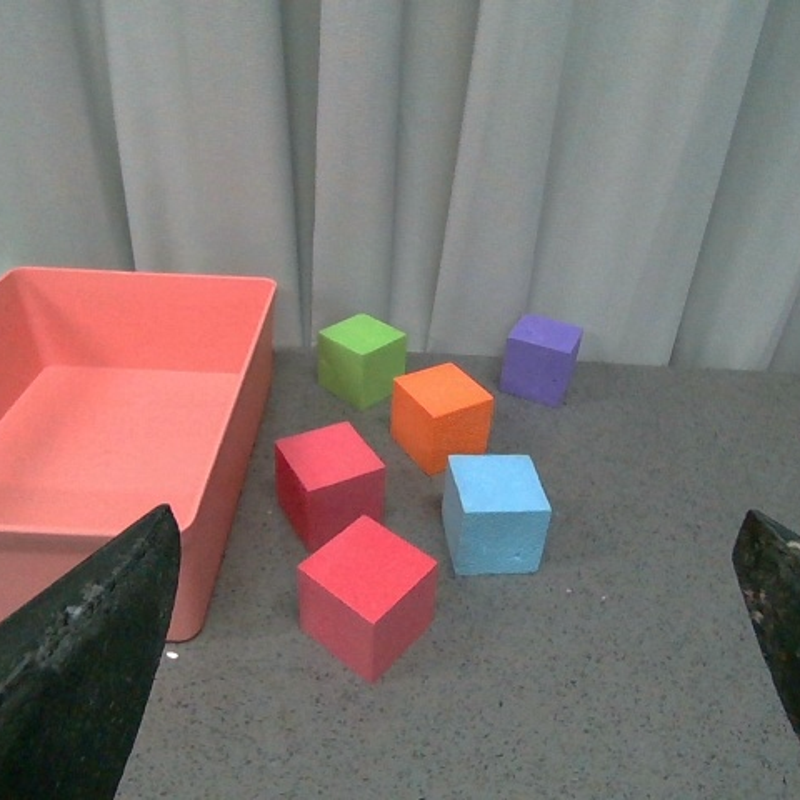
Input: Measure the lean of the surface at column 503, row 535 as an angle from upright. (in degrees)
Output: 1
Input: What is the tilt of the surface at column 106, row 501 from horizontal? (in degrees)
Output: 0
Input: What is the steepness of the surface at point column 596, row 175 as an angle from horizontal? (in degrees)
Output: 89
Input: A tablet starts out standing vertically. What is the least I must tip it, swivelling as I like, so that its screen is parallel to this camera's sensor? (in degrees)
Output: 32
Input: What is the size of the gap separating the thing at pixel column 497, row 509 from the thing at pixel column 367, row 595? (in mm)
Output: 46
